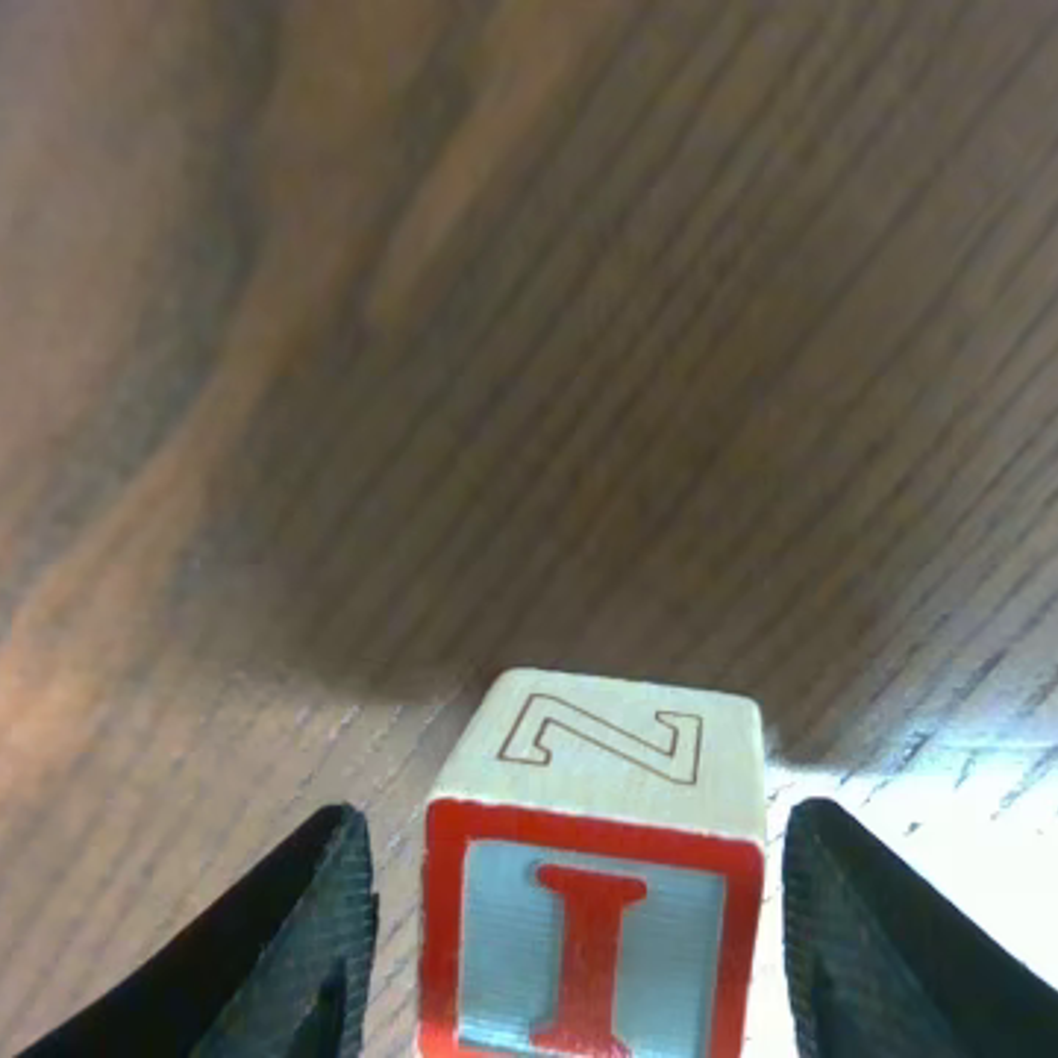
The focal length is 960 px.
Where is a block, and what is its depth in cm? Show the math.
Position in the image: (592, 883)
Edge pixels: (427, 862), (762, 873)
Apparent span = √((762 - 427)² + (873 - 862)²) = 335 px
True span ≈ 2.8 cm
Depth = focal length × true span / apparent span = 960 × 2.8 / 335 = 8.0 cm
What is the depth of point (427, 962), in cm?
8.5
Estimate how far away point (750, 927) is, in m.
0.079
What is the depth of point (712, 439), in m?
0.101
